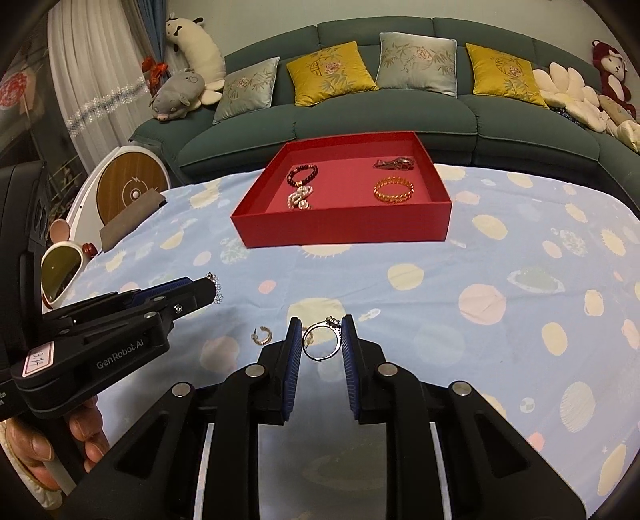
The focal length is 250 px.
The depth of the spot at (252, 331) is 8.4 inches.
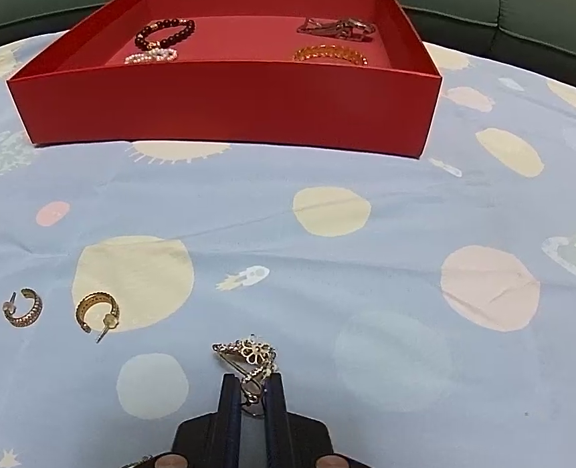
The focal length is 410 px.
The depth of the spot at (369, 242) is 6.8 inches.
